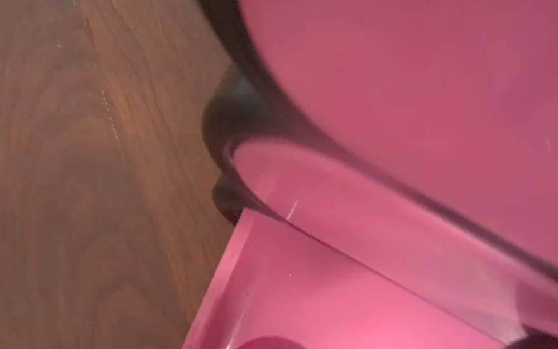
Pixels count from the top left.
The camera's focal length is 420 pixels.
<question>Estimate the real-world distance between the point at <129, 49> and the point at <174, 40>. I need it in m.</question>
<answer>~0.021 m</answer>
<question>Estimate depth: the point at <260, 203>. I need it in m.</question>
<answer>~0.137 m</answer>
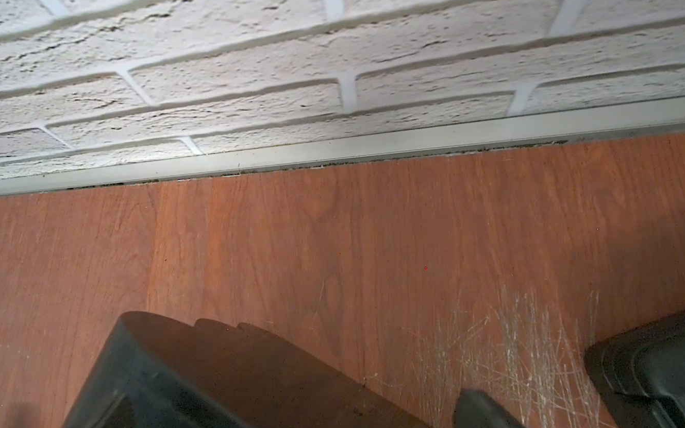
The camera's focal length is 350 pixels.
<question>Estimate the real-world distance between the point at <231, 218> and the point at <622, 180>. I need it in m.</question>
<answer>~0.310 m</answer>
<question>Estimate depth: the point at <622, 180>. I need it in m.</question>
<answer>~0.283 m</answer>
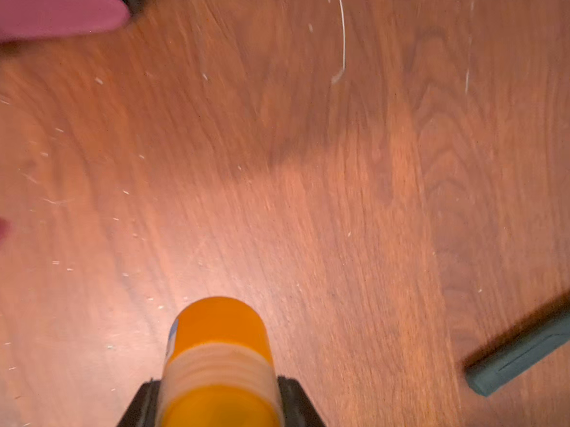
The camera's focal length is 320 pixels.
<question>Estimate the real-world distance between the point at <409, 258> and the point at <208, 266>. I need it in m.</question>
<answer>~0.120 m</answer>
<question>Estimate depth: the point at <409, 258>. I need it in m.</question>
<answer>~0.210 m</answer>
